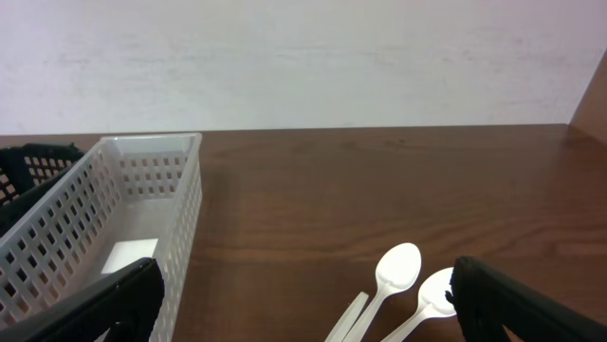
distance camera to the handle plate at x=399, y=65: no handle plate in this image
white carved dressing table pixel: not visible
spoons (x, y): x=398, y=275
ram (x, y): ram not found
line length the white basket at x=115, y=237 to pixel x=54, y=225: 7cm
